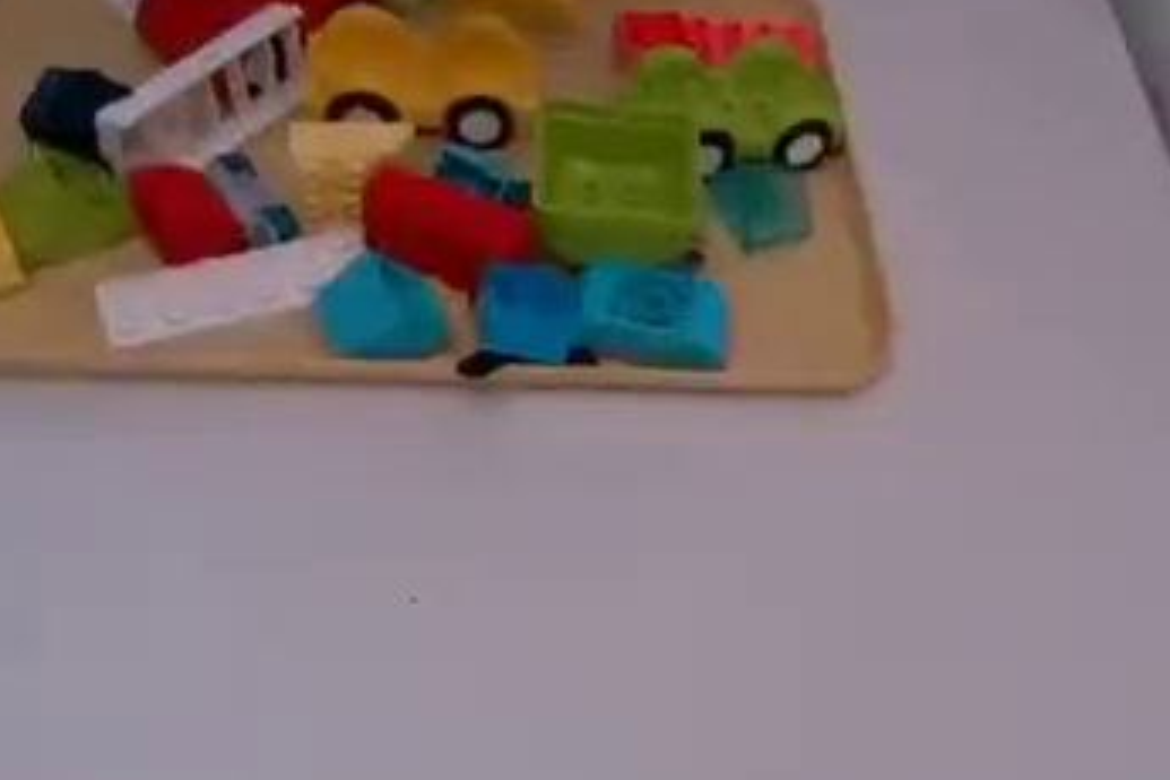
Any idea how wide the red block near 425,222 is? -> Approx. 3.5 centimeters
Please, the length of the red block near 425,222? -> Approx. 6.6 centimeters
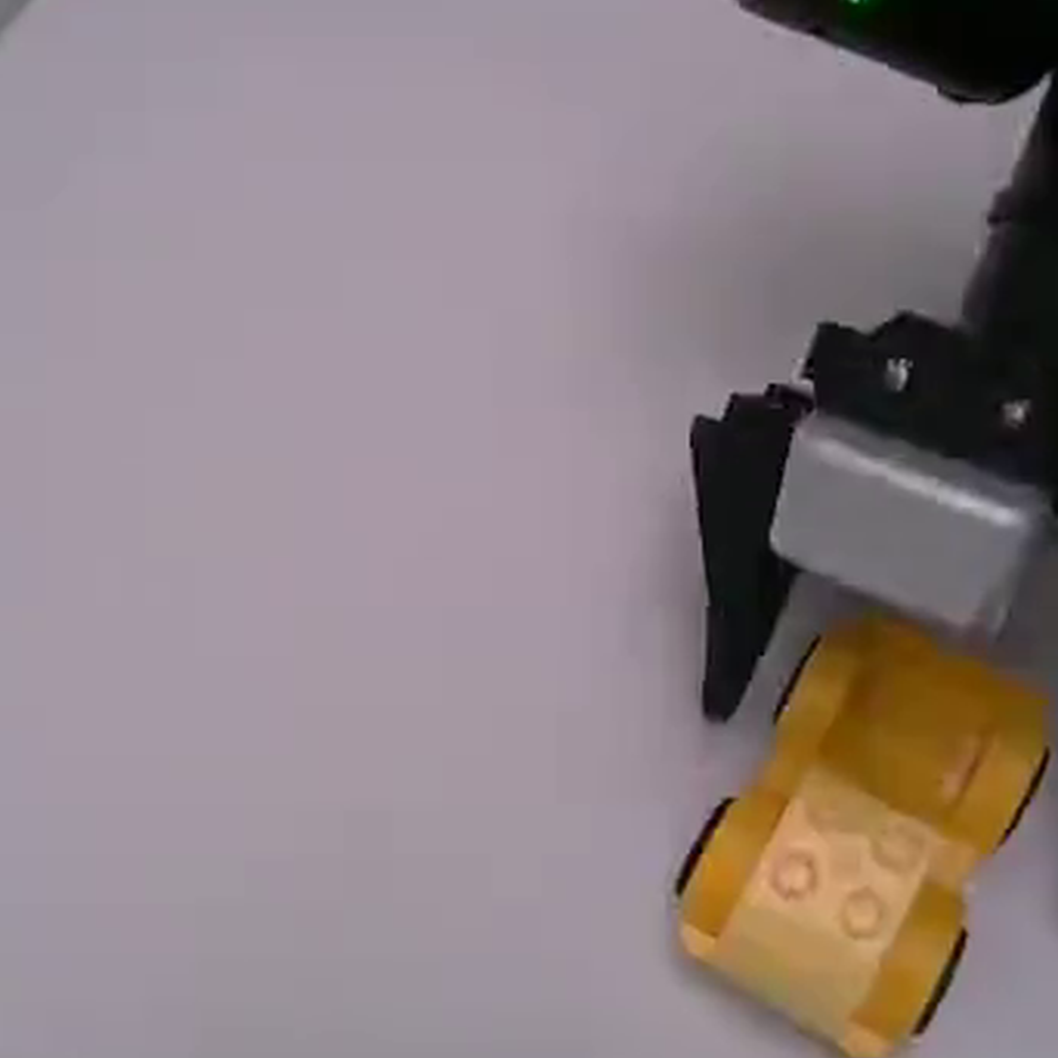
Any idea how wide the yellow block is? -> Approx. 4.9 centimeters
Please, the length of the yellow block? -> Approx. 9.2 centimeters
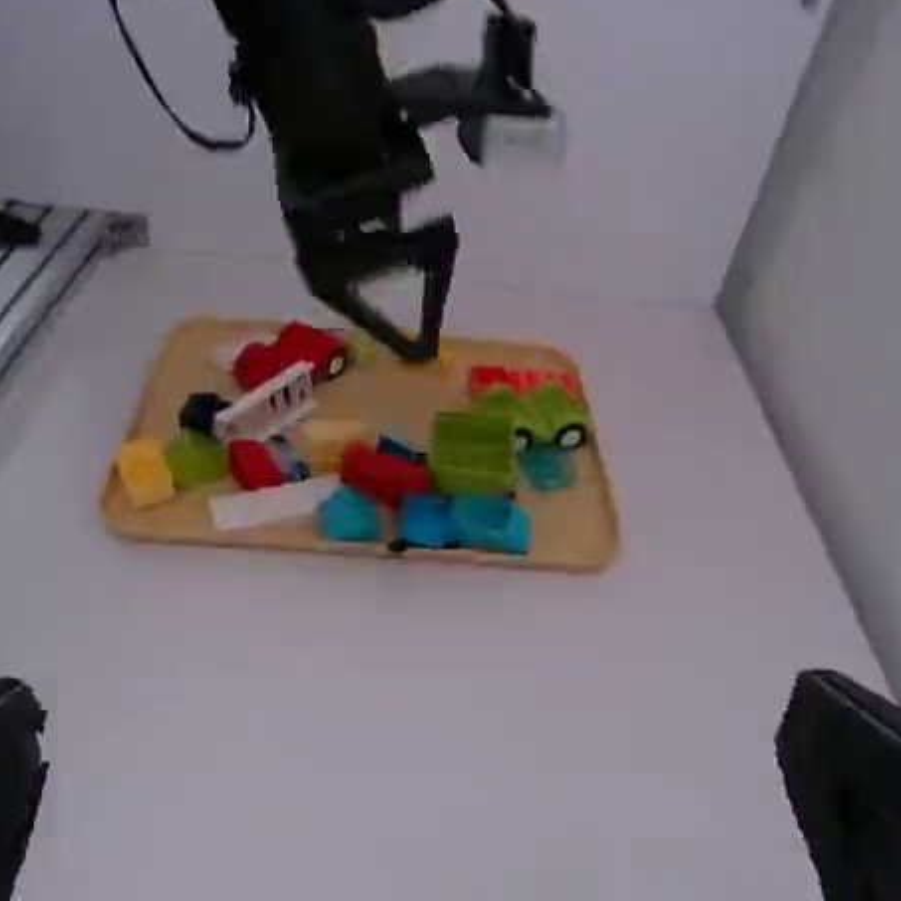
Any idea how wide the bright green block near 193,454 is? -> Approx. 4.3 centimeters
